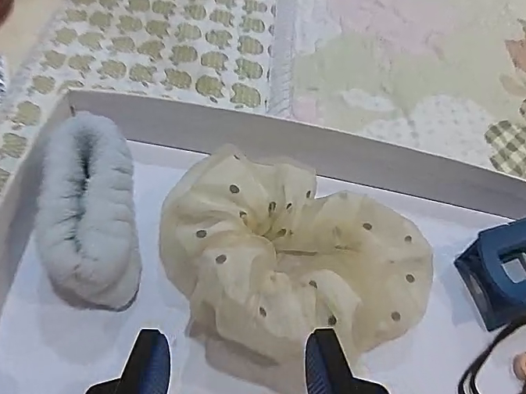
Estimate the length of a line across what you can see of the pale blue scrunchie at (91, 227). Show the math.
Physical span ≈ 4.4 cm
Edge pixels: (34, 216), (135, 208)
Apparent span = √((135 - 34)² + (216 - 208)²) = 101 px
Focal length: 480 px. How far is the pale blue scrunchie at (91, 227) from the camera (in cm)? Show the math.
Distance from the camera = focal length · physical span / apparent span = 480 · 4.4 / 101 = 20.9 cm
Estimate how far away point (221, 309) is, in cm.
18.1
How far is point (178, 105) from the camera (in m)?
0.249
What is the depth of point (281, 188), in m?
0.228
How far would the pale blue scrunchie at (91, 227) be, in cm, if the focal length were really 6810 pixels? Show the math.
Distance from the camera = focal length · physical span / apparent span = 6810 · 4.4 / 101 = 296.7 cm
